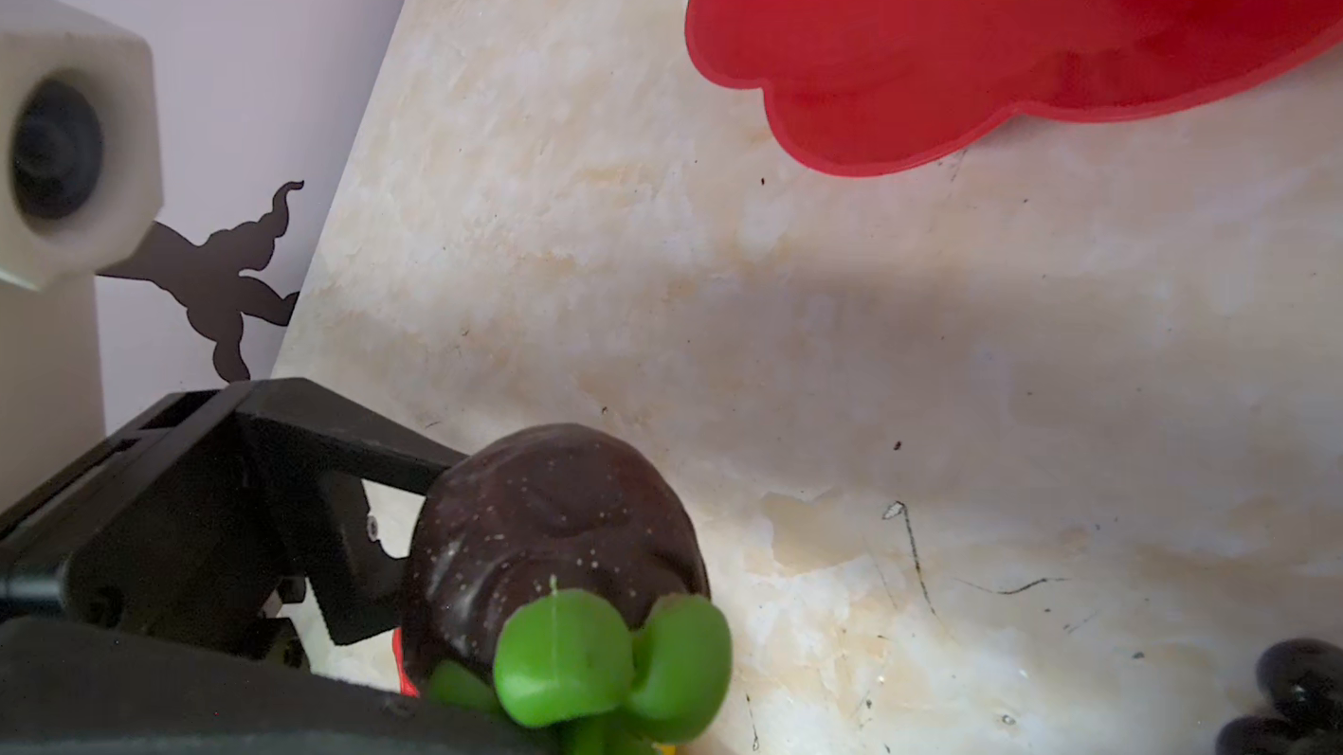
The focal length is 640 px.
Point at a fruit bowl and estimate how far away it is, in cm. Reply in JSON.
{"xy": [904, 26], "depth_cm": 25.0}
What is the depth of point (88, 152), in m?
0.095
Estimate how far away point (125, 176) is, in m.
0.101
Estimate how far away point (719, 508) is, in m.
0.261
